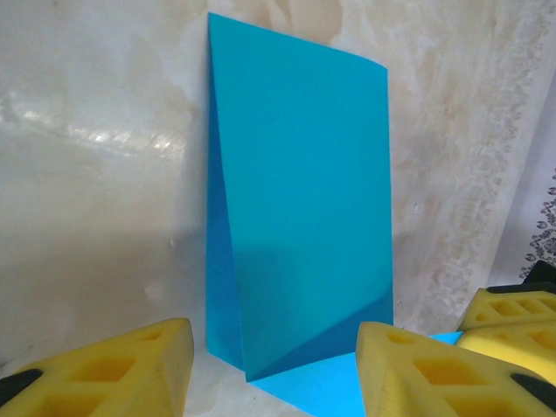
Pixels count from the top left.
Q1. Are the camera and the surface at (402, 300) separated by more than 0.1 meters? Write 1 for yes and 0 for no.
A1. 1

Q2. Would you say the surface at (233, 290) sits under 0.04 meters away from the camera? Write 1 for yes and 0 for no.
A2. 0

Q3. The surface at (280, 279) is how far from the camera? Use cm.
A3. About 10.8 centimeters

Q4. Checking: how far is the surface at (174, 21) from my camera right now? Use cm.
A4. About 8.1 centimeters

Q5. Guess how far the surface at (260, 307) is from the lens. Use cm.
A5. About 10.3 centimeters

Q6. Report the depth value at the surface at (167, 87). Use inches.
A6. About 3.3 inches

